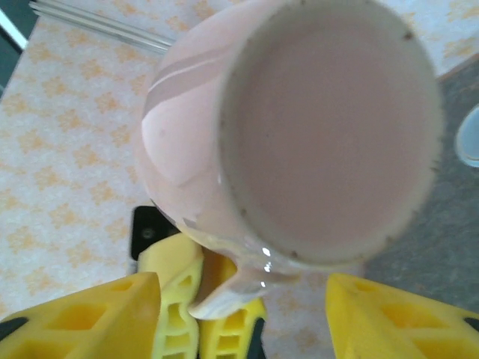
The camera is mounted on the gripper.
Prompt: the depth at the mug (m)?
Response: 0.05m, roughly.

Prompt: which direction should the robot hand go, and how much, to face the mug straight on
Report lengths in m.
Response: 0.01m right and 0.06m up, then it's aligned.

